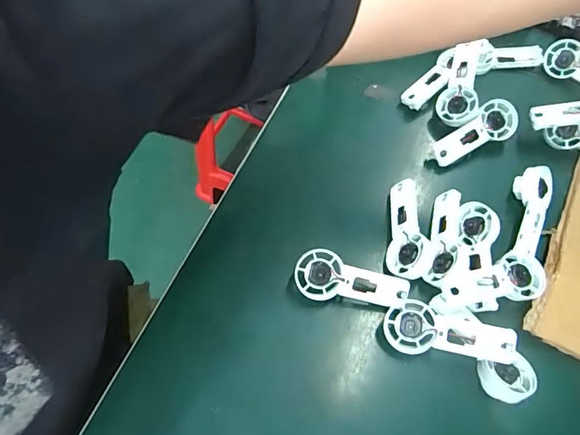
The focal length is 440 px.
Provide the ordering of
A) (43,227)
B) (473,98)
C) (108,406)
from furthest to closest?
(473,98)
(108,406)
(43,227)

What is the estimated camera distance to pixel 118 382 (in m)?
0.347

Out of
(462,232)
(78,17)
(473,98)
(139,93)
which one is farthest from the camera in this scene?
(473,98)

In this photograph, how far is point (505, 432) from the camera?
0.327m

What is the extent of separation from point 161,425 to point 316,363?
123 mm

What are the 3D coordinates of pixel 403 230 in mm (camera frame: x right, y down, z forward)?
(98, 11, 377)

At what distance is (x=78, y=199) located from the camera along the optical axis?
0.241m

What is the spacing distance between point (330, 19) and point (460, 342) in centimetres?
24.0

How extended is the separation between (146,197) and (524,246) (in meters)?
1.162

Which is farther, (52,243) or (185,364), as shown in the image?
(185,364)

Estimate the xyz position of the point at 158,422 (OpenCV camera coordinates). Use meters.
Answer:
(-0.097, 0.153, 0.335)

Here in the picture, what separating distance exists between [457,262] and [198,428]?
0.778 feet

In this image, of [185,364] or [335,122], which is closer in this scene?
[185,364]

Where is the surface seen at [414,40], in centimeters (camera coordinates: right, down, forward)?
(7.8, -11.1, 27.3)

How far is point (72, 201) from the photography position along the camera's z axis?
23.8 centimetres

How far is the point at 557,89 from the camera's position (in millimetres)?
479

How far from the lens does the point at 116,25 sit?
179 mm

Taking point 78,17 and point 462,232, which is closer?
point 78,17

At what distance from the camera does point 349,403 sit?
13.06 inches

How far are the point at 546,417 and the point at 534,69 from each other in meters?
0.370

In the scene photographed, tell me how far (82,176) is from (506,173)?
383 mm

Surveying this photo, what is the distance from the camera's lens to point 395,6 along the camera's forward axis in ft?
0.810

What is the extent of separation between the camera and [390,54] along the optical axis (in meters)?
0.285
